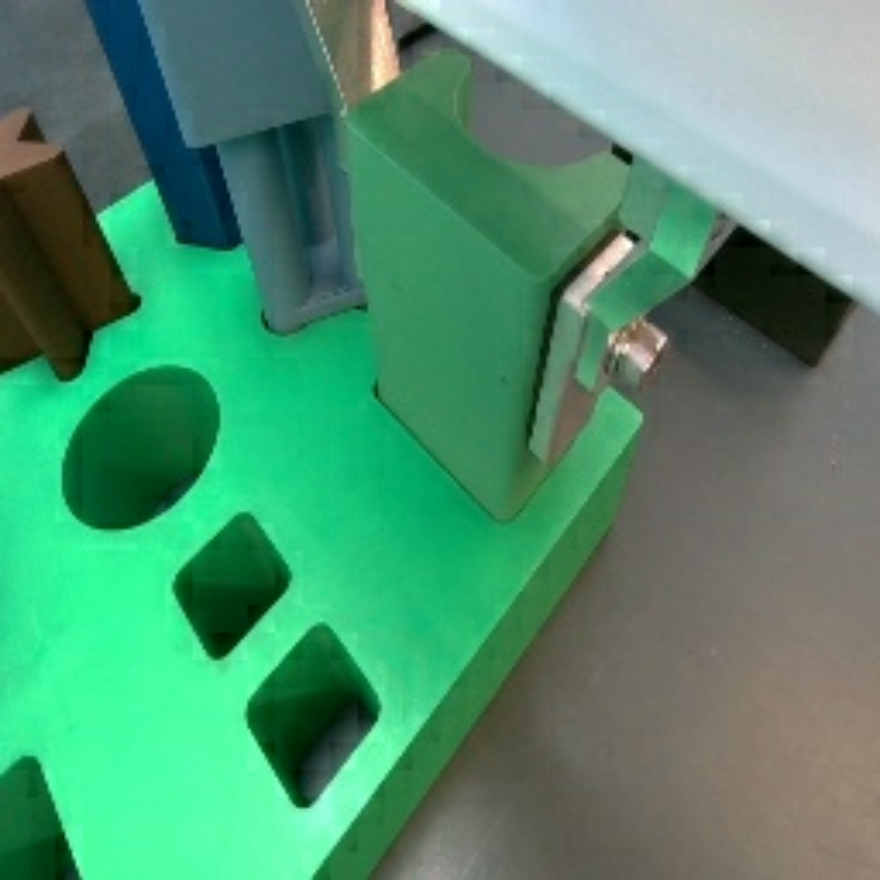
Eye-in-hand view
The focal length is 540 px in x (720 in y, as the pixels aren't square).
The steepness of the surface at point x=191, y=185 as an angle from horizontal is 90 degrees.
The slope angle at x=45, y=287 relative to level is 90 degrees.
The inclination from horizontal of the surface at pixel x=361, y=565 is 0 degrees.
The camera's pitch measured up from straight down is 38 degrees.
